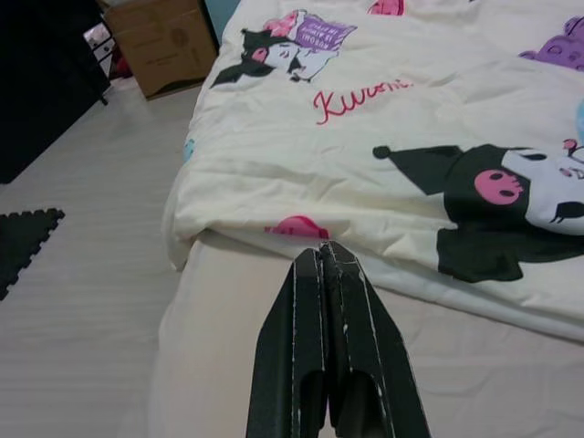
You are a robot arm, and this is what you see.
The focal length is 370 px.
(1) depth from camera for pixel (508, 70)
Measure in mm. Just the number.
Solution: 438
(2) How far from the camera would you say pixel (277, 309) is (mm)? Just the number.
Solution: 80
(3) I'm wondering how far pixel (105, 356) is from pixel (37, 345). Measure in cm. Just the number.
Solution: 19.0
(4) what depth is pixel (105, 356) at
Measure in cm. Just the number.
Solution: 79.3
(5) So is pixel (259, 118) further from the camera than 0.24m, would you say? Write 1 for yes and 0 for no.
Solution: 1
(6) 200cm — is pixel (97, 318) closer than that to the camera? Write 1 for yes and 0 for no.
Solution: 1
